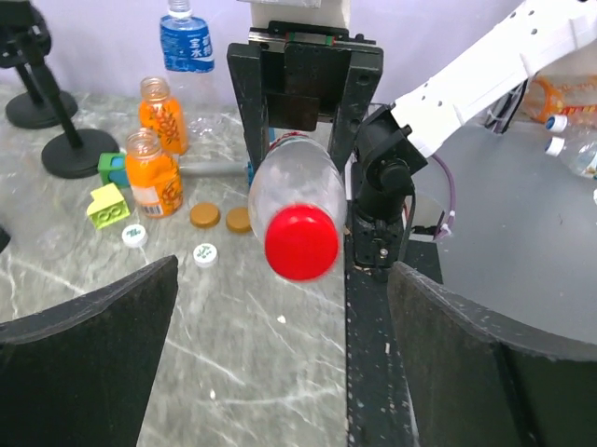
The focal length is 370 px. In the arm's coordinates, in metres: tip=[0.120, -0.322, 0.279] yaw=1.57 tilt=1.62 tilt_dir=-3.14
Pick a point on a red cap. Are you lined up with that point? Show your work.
Red cap: pixel (301, 237)
Spot straight below the gripper: (282, 269)
Offset right in the picture ≈ 0.007 m
Offset up in the picture ≈ 0.008 m
Picture right, in the arm's axes = (cos(yaw), sin(yaw)) = (cos(1.57), sin(1.57)) = (0.001, 1.000)
Picture up, in the arm's axes = (-sin(yaw), cos(yaw)) = (-1.000, 0.001)
Move = offset right * picture right + offset up * picture up = 0.007 * (0.001, 1.000) + 0.008 * (-1.000, 0.001) = (-0.008, 0.007) m
Goal = tip + move = (0.120, -0.322) + (-0.008, 0.007) = (0.112, -0.315) m
Length of the move = sqrt((-0.008)^2 + 0.007^2) = 0.011 m
Lined up (within 0.02 m)? 0.011 < 0.02, so yes
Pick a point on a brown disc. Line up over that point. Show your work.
Brown disc: pixel (203, 213)
Spot straight below the gripper: (282, 269)
Offset right in the picture ≈ -0.114 m
Offset up in the picture ≈ 0.259 m
Picture right, in the arm's axes = (cos(yaw), sin(yaw)) = (cos(1.57), sin(1.57)) = (0.001, 1.000)
Picture up, in the arm's axes = (-sin(yaw), cos(yaw)) = (-1.000, 0.001)
Move = offset right * picture right + offset up * picture up = -0.114 * (0.001, 1.000) + 0.259 * (-1.000, 0.001) = (-0.259, -0.114) m
Goal = tip + move = (0.120, -0.322) + (-0.259, -0.114) = (-0.139, -0.436) m
Length of the move = sqrt((-0.259)^2 + (-0.114)^2) = 0.283 m
Already lined up (within 0.02 m)? 0.283 >= 0.02, so no
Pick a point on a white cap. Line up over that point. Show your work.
White cap: pixel (203, 253)
Spot straight below the gripper: (282, 269)
Offset right in the picture ≈ -0.102 m
Offset up in the picture ≈ 0.192 m
Picture right, in the arm's axes = (cos(yaw), sin(yaw)) = (cos(1.57), sin(1.57)) = (0.001, 1.000)
Picture up, in the arm's axes = (-sin(yaw), cos(yaw)) = (-1.000, 0.001)
Move = offset right * picture right + offset up * picture up = -0.102 * (0.001, 1.000) + 0.192 * (-1.000, 0.001) = (-0.192, -0.102) m
Goal = tip + move = (0.120, -0.322) + (-0.192, -0.102) = (-0.072, -0.424) m
Length of the move = sqrt((-0.192)^2 + (-0.102)^2) = 0.217 m
Already lined up (within 0.02 m)? 0.217 >= 0.02, so no
